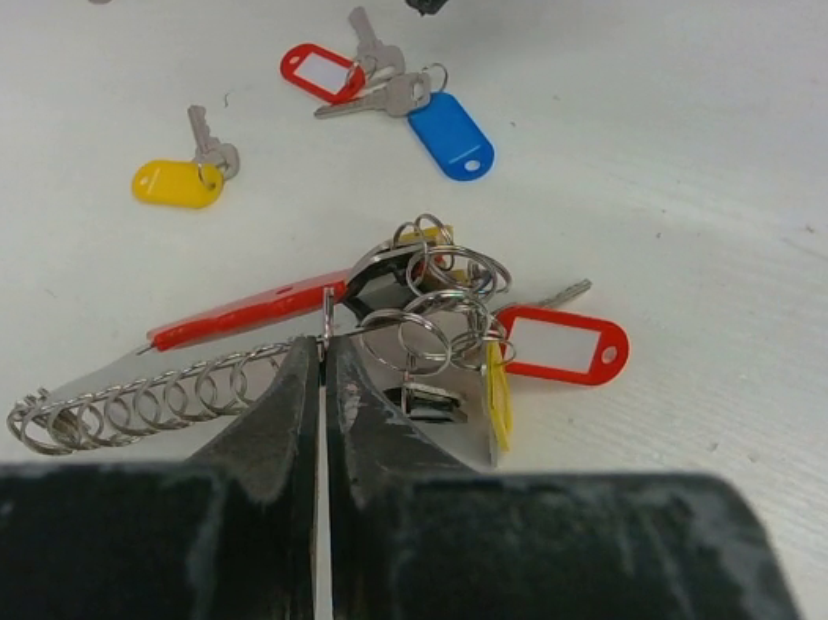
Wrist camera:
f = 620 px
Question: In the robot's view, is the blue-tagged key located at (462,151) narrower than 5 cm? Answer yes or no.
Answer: Yes

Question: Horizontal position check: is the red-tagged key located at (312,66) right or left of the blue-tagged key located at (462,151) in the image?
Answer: Left

